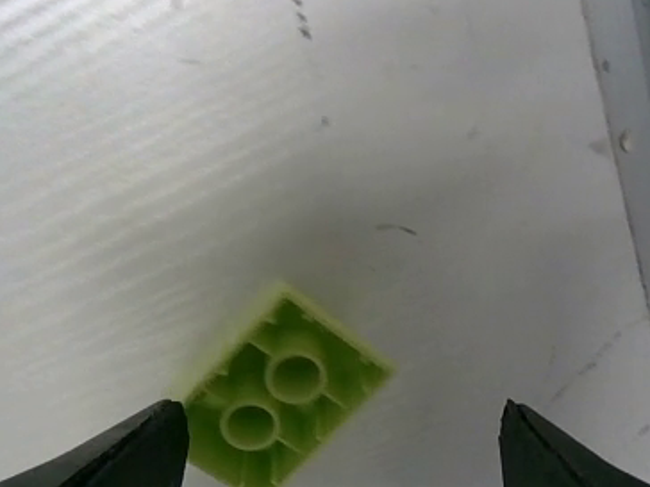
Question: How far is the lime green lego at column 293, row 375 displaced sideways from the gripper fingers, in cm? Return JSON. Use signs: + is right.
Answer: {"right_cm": -1.1}

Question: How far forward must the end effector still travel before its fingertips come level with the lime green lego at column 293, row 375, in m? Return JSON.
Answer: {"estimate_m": 0.010}

